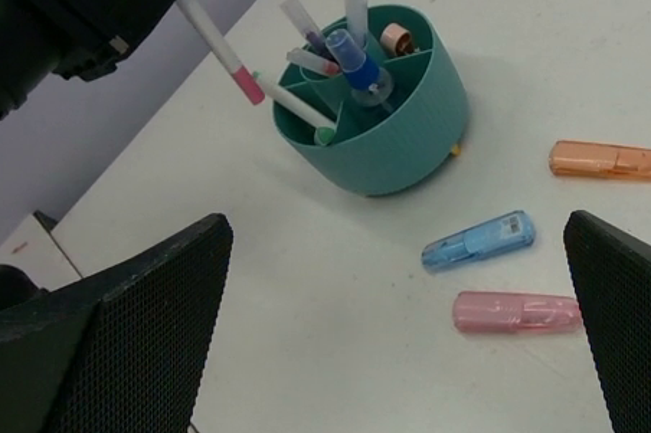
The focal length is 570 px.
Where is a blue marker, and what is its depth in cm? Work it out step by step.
Position in the image: (509, 232)
Opposite edges: (421, 261), (532, 224)
Apparent span = √((532 - 421)² + (261 - 224)²) = 117 px
Physical span ≈ 8.5 cm
Depth = focal length × physical span / apparent span = 570 × 8.5 / 117 = 41.4 cm
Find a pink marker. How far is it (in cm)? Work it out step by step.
Position in the image: (480, 311)
Opposite edges: (517, 294), (517, 331)
Apparent span = 331 - 294 = 37 px
Physical span ≈ 2.3 cm
Depth = focal length × physical span / apparent span = 570 × 2.3 / 37 = 35.4 cm
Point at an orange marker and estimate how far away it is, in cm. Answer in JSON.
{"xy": [572, 158], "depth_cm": 41.0}
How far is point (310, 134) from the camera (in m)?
0.478
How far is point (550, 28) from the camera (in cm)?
51.6
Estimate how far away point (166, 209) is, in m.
0.618
